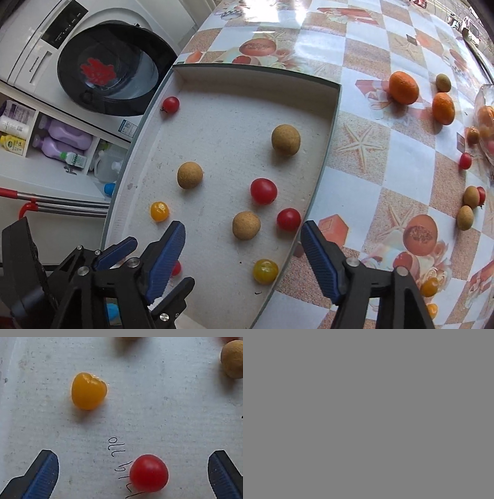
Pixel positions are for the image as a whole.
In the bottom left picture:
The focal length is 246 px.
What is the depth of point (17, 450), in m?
0.145
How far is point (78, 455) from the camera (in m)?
0.145
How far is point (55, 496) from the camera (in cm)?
13.7
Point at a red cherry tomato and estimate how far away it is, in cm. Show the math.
Location: (148, 473)
Edges: (128, 473), (168, 473)
Size in pixels = 168 - 128 = 40 px
True size: about 2.2 cm
Distance = focal length * true size / size in pixels = 246 * 2.2 / 40 = 13.5 cm
